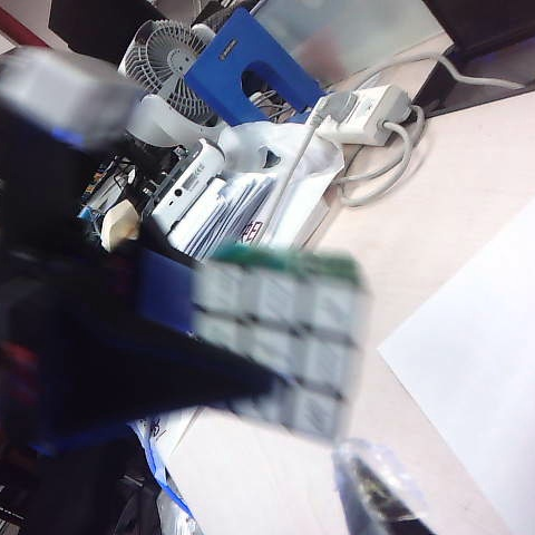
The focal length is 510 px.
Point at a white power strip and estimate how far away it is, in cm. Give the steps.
Location: (380, 105)
Edges: (343, 143), (398, 88)
Size in the image = √((398 − 343)² + (143 − 88)²) = 78 px
Actual size ≈ 8.3 cm
Distance = focal length × actual size ÷ size in the image = 510 × 8.3 ÷ 78 = 54.3 cm
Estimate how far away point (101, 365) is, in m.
0.18
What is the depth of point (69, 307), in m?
0.16
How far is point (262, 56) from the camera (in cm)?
78.8
